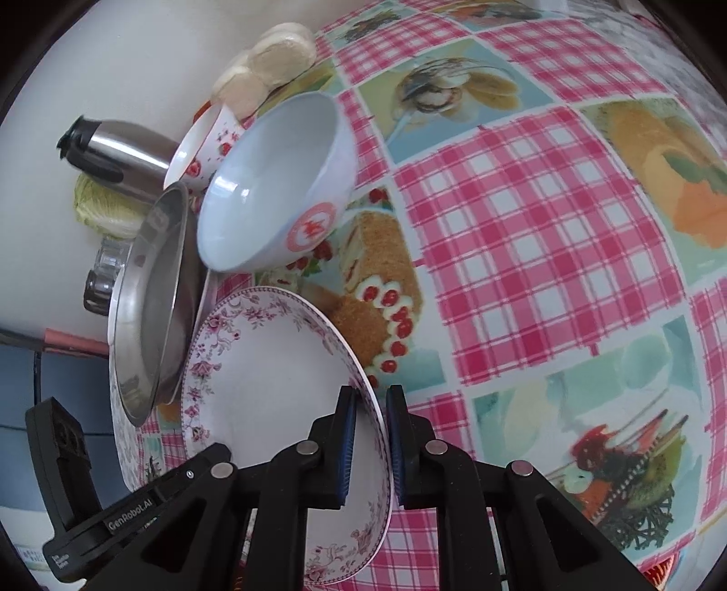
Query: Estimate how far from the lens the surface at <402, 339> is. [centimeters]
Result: 12.9 centimeters
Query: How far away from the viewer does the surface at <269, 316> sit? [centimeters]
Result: 15.3 centimeters
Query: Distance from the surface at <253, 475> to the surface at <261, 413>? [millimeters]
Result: 101 millimeters
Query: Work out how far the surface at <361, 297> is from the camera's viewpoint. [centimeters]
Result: 14.4 centimeters
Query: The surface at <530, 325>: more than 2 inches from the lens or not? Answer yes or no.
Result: Yes
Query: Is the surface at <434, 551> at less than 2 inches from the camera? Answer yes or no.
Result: No
